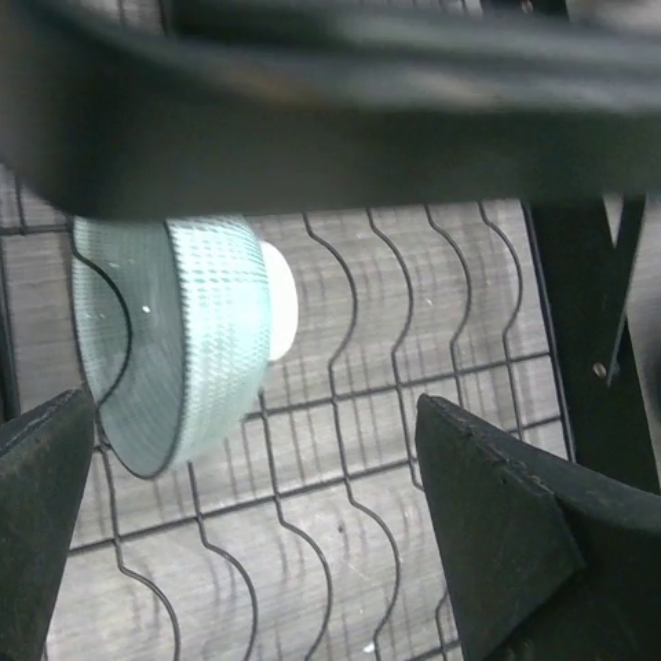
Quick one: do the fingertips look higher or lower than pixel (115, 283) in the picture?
lower
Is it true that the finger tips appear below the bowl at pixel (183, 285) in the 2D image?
yes
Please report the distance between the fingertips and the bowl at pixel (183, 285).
about 4 centimeters
